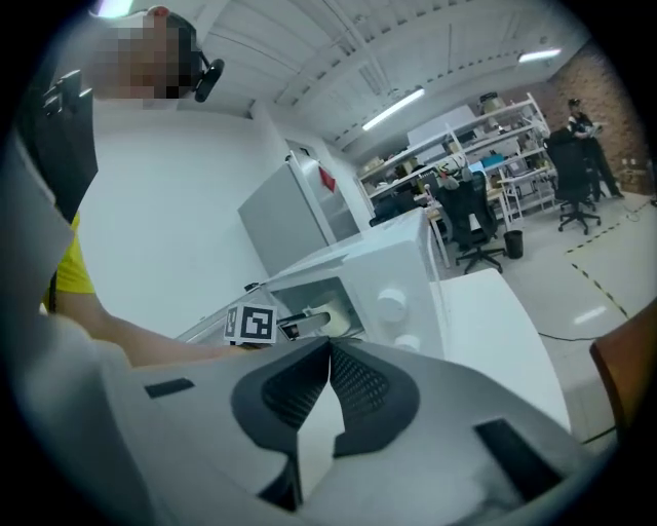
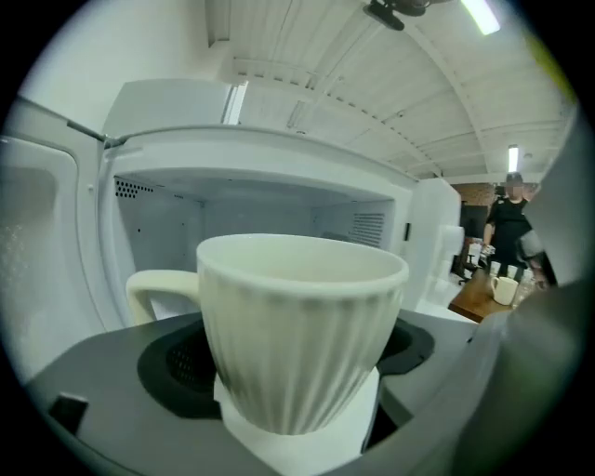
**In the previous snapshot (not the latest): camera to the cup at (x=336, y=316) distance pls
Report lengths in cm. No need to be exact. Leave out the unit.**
37

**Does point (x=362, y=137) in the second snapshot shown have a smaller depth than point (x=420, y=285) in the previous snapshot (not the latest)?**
no

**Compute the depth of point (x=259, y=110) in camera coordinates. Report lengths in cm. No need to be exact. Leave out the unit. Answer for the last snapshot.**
198

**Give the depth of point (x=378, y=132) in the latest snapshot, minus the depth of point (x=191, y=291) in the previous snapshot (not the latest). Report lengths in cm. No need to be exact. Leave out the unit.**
134

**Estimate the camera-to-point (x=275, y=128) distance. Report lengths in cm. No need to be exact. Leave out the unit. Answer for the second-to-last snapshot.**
125

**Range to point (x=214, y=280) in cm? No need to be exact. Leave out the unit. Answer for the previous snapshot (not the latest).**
79

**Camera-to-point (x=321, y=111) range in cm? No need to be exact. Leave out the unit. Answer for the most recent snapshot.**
195

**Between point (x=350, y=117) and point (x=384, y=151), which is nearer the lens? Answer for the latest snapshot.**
point (x=350, y=117)

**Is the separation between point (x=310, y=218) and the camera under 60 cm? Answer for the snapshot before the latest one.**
no

